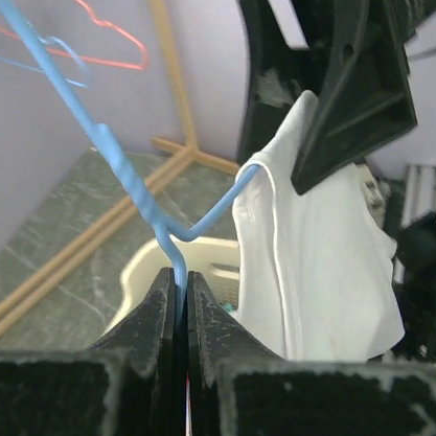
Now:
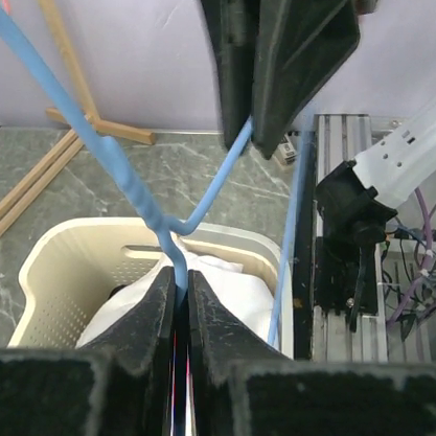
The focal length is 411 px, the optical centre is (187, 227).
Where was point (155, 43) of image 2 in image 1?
hidden
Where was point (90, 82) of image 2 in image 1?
[194, 117]
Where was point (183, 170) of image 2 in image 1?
hidden
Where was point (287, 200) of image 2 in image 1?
hidden
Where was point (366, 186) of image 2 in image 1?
out of view
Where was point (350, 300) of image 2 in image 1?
[422, 347]
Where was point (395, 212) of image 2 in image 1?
out of view
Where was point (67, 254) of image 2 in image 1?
[162, 264]
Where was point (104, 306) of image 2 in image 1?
hidden
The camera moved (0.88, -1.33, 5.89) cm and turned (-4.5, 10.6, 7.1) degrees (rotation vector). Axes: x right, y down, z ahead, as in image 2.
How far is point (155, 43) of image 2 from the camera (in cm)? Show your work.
In image 1: hidden, so can't triangulate
Depth ≈ 69.5 cm
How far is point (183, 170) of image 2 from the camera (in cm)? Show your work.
In image 1: hidden, so can't triangulate
Depth ≈ 73.0 cm
